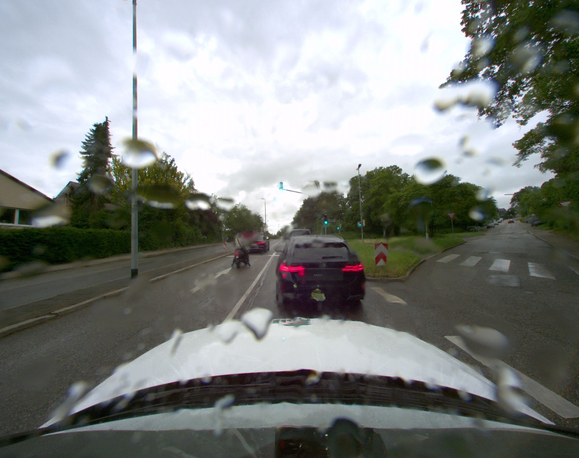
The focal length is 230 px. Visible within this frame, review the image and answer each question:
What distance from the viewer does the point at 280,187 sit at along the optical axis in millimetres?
19362

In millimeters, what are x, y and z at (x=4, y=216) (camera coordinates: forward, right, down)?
(18188, -22725, -958)

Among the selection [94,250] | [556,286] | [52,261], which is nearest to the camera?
[556,286]

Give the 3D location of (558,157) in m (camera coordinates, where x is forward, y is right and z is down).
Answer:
(34.09, 39.71, -10.48)

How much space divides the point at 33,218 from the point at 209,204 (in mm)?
24191

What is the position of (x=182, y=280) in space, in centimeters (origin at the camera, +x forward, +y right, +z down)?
(809, -378, 179)

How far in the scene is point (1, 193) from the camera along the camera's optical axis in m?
18.2

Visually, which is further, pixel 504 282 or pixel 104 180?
pixel 104 180

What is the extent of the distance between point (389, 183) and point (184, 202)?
34.0 m

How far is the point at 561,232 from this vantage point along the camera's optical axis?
75.9ft

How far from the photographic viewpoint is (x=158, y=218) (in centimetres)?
2586

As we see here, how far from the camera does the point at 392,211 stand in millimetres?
19046

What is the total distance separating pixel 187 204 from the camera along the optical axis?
28.6 metres

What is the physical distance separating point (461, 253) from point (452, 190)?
6315 mm

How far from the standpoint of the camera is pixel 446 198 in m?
19.2

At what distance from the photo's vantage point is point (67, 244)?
580 inches

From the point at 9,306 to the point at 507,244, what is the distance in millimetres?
25453

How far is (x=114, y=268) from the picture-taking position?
40.9 feet

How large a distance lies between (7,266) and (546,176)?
37.5 meters

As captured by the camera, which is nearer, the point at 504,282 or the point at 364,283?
the point at 364,283

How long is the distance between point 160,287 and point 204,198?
3852 cm

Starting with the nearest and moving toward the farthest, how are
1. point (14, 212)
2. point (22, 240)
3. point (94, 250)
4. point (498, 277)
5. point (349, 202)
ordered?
1. point (498, 277)
2. point (22, 240)
3. point (94, 250)
4. point (14, 212)
5. point (349, 202)

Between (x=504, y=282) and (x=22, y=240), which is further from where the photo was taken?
(x=22, y=240)
